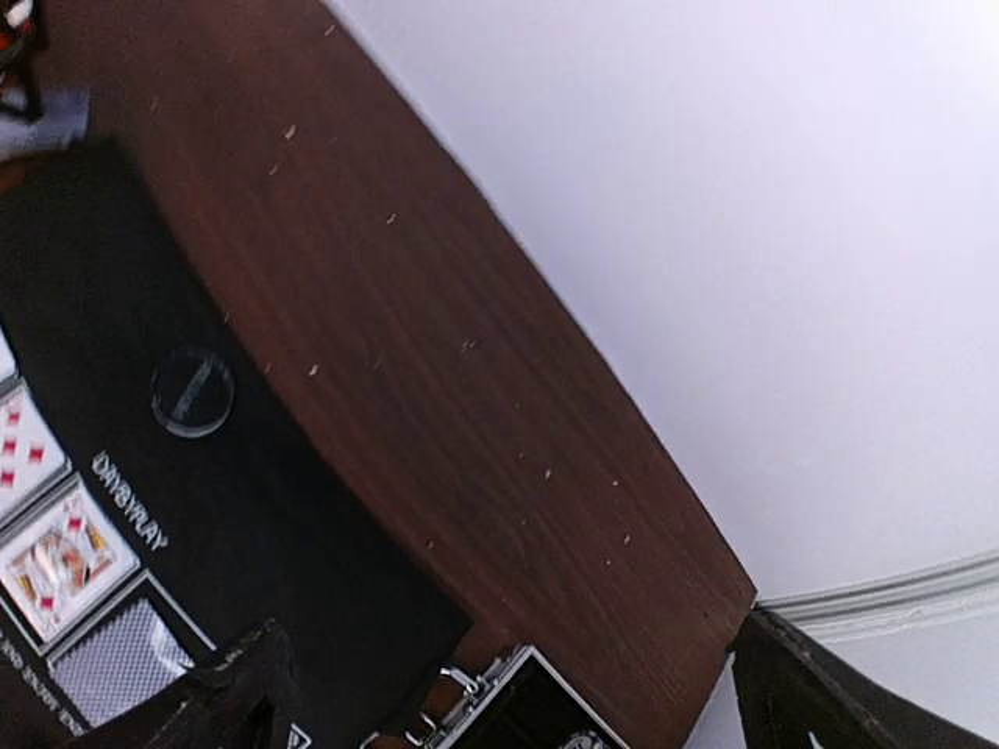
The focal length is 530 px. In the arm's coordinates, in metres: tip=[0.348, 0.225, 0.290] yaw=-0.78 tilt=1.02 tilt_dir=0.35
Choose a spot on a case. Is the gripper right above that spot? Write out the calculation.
Case: at (539, 710)
Going straight down, the gripper lands at: (272, 620)
Offset right in the picture ≈ 0.198 m
Offset up in the picture ≈ -0.067 m
Picture right, in the arm's axes = (cos(yaw), sin(yaw)) = (cos(-0.78), sin(-0.78)) = (0.711, -0.703)
Picture up, in the arm's axes = (-sin(yaw), cos(yaw)) = (0.703, 0.711)
Move = offset right × picture right + offset up × picture up = 0.198 × (0.711, -0.703) + (-0.067) × (0.703, 0.711) = (0.094, -0.187) m
Target = tip + move = (0.348, 0.225) + (0.094, -0.187) = (0.442, 0.038) m
Distance to move = √(0.094² + (-0.187)²) = 0.209 m
Lined up (within 0.02 m)? 0.209 ≥ 0.02, so no
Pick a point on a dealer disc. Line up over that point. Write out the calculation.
Dealer disc: at (194, 390)
Going straight down, the gripper lands at: (272, 620)
Offset right in the picture ≈ -0.076 m
Offset up in the picture ≈ 0.145 m
Picture right, in the arm's axes = (cos(yaw), sin(yaw)) = (cos(-0.78), sin(-0.78)) = (0.711, -0.703)
Picture up, in the arm's axes = (-sin(yaw), cos(yaw)) = (0.703, 0.711)
Move = offset right × picture right + offset up × picture up = -0.076 × (0.711, -0.703) + 0.145 × (0.703, 0.711) = (0.048, 0.157) m
Target = tip + move = (0.348, 0.225) + (0.048, 0.157) = (0.396, 0.382) m
Distance to move = √(0.048² + 0.157²) = 0.164 m
Lined up before moving (within 0.02 m)? 0.164 ≥ 0.02, so no
